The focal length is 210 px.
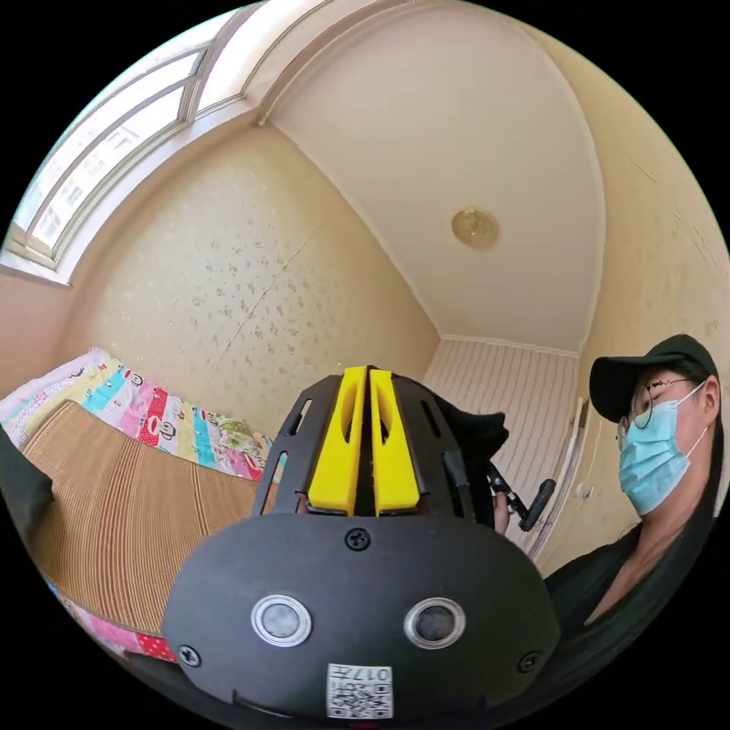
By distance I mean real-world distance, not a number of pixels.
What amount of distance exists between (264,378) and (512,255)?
10.555 feet

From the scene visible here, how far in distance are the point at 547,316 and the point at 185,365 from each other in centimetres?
442.9

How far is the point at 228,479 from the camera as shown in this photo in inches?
41.62

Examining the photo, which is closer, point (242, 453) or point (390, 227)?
point (242, 453)

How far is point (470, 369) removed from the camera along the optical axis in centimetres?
356.6

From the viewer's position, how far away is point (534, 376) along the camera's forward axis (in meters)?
2.83

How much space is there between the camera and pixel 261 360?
205.8 centimetres

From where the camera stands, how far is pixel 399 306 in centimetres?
327.2

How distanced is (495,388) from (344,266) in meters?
2.92

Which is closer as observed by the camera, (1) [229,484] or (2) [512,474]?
(1) [229,484]

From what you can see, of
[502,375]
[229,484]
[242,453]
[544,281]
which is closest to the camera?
[229,484]

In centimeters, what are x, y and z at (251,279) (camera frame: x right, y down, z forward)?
(-116.1, -94.5, 184.8)

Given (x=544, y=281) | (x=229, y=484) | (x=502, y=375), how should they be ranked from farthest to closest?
(x=502, y=375) > (x=544, y=281) > (x=229, y=484)

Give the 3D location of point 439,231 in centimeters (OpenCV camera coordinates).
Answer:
(90.0, -179.6, 228.1)

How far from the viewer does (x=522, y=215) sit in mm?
1557

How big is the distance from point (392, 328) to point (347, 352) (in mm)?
894

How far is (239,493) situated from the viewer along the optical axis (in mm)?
1001

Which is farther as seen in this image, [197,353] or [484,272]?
[484,272]

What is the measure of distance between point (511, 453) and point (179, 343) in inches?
160.39

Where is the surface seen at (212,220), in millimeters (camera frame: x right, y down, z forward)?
(-1507, -1495, 1438)

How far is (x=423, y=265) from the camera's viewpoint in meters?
2.87

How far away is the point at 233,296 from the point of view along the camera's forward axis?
176.6 cm

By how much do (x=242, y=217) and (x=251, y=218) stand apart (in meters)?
0.09
